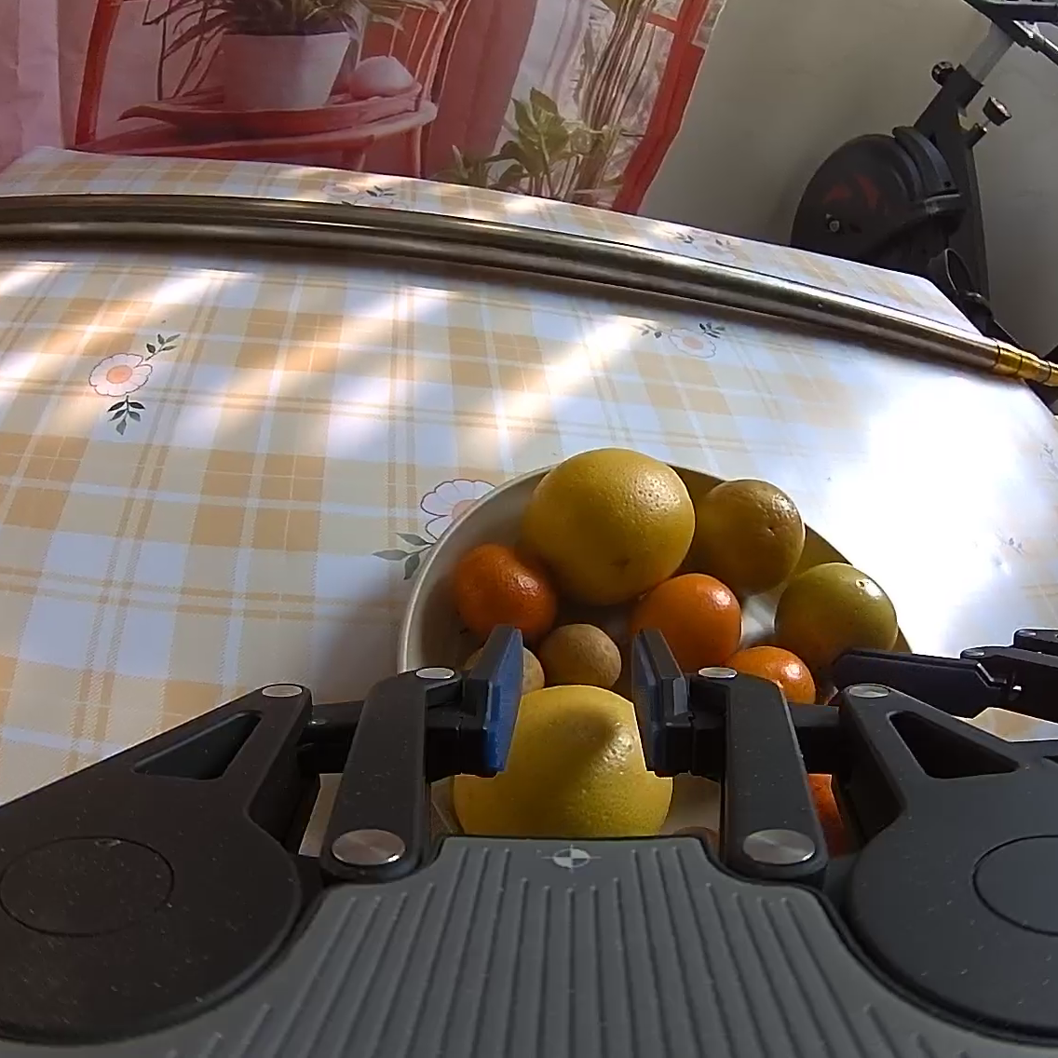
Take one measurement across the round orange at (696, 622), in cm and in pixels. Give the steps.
Real size ≈ 3.4 cm
Opposite edges: (650, 591), (736, 649)
Size in the image = √((736 - 650)² + (649 - 591)²) = 104 px
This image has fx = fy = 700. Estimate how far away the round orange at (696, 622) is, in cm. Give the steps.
Depth = focal length · real size / size in the image = 700 · 3.4 / 104 = 22.9 cm
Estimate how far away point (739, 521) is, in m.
0.24
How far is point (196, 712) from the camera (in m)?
0.17
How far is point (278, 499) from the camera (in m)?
0.23
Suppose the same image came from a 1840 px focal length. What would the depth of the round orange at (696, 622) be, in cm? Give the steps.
Depth = focal length · real size / size in the image = 1840 · 3.4 / 104 = 60.2 cm
